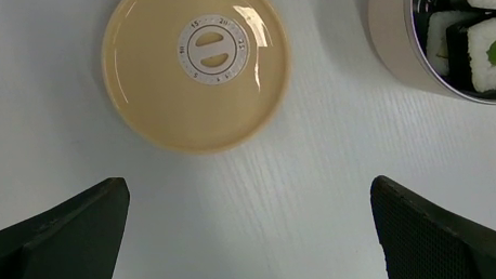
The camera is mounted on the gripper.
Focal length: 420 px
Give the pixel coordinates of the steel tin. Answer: <391, 3>
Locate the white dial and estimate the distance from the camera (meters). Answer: <196, 57>, 0.262 m
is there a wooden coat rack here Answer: no
